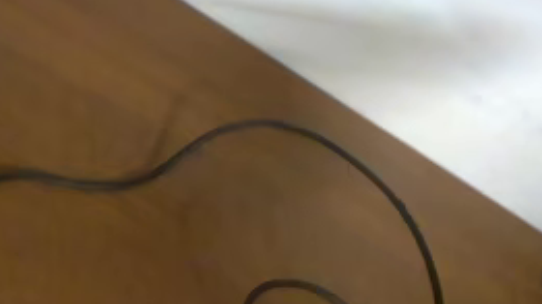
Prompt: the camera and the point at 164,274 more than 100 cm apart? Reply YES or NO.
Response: NO

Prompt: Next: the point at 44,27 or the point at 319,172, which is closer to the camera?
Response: the point at 44,27

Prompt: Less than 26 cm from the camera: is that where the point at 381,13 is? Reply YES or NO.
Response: NO

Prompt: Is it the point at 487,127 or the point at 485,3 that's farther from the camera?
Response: the point at 487,127

